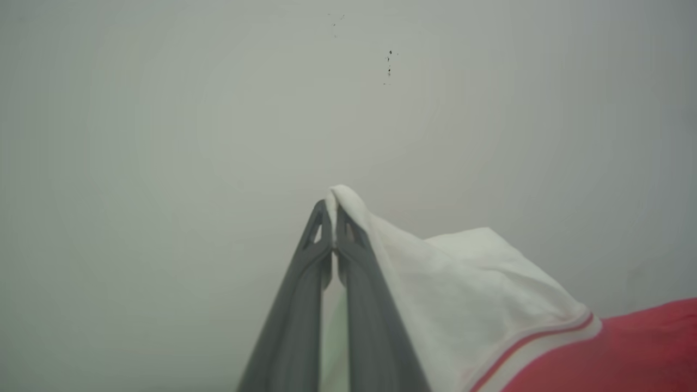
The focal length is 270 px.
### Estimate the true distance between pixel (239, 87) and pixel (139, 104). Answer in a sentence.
Pixel (239, 87) and pixel (139, 104) are 15.0 cm apart.

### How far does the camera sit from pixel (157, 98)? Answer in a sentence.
The estimated depth of pixel (157, 98) from the camera is 39.6 cm.

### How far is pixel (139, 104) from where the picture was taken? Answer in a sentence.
The z-distance from the camera to pixel (139, 104) is 39.3 cm.

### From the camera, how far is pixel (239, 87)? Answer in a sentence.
The depth of pixel (239, 87) is 41.2 cm.

